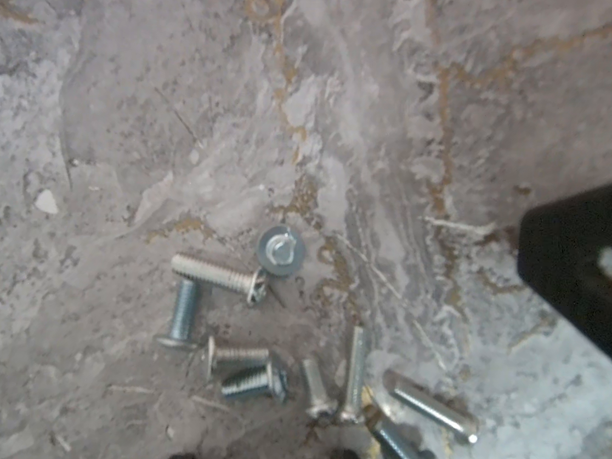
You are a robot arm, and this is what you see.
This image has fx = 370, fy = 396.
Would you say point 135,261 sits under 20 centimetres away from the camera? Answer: yes
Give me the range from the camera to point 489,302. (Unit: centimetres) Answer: 9.4
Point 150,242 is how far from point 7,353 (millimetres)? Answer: 45
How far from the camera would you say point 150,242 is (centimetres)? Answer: 8.6
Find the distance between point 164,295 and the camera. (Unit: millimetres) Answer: 86
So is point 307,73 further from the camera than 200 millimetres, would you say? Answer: no
